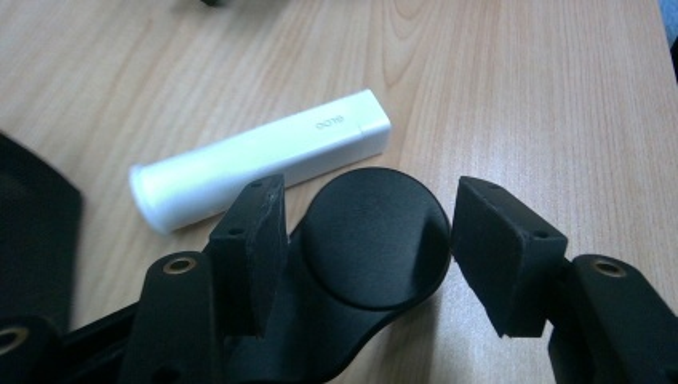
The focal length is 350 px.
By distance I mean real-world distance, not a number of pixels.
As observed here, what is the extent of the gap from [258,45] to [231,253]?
0.132 m

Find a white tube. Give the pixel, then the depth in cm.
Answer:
[256,157], 12.0 cm

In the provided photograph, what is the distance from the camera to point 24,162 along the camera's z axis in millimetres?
107

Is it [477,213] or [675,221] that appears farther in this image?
[675,221]

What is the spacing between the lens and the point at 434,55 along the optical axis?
6.51 inches

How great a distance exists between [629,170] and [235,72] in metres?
0.173

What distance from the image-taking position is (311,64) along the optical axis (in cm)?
16.4

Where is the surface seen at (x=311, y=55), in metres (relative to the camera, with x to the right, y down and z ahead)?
(-0.014, -0.066, 0.167)

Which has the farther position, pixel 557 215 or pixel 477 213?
pixel 557 215

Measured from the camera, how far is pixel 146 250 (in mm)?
127

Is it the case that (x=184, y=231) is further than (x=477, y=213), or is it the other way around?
(x=184, y=231)

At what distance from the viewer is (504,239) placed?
73mm

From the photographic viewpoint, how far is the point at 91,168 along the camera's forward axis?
0.466 feet

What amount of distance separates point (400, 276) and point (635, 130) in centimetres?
12.5

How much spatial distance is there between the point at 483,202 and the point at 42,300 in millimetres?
119

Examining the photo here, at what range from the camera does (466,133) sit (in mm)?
146

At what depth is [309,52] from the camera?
16.7 centimetres

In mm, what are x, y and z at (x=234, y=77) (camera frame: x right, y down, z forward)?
(-49, -54, 161)
